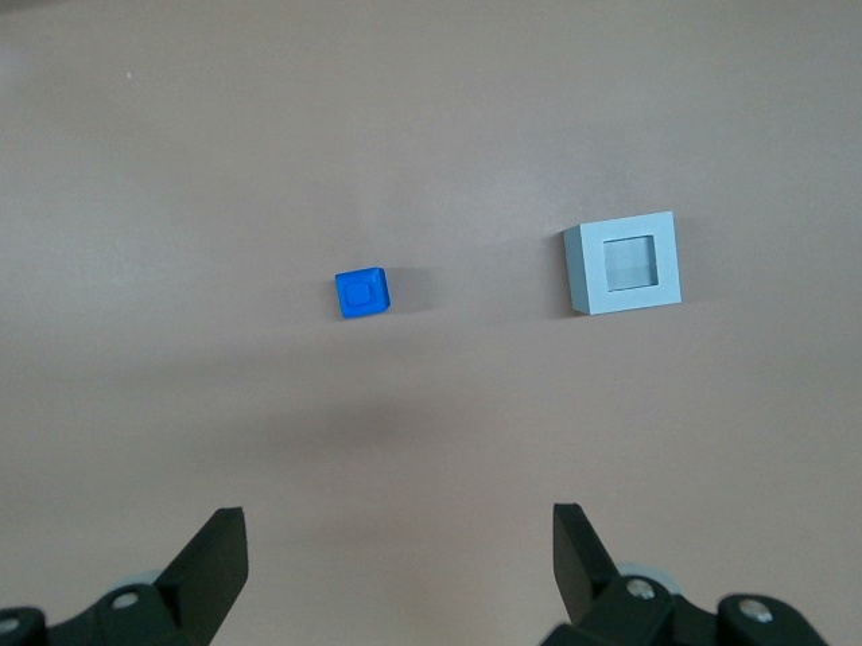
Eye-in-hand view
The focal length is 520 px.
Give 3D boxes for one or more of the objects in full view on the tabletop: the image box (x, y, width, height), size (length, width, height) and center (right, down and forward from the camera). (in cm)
light blue square block: [563, 211, 119, 104], [10.1, 9.0, 7.9], [19.5, -6.2, 54.7] cm

